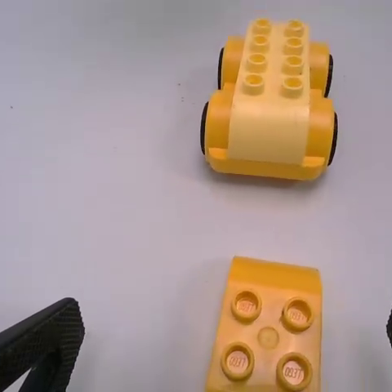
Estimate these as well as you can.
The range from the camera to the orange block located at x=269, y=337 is 9.5 cm.
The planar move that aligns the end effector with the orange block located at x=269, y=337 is 1.0 cm to the right and 0.6 cm down.
